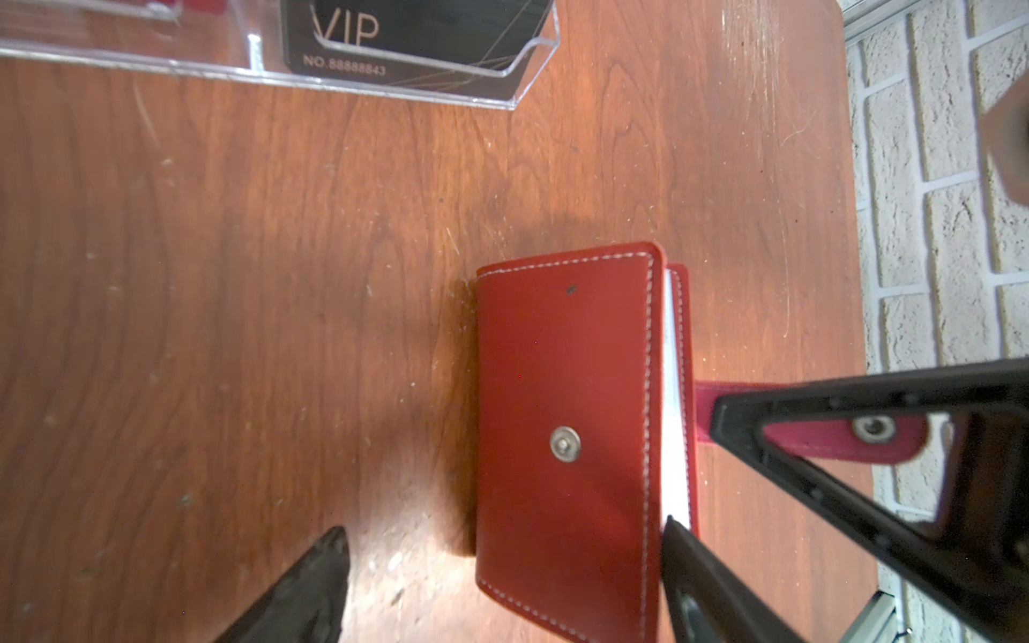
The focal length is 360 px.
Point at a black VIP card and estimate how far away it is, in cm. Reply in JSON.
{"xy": [459, 32], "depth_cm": 11.9}
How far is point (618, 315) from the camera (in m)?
0.095
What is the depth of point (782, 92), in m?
0.347
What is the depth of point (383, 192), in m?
0.125
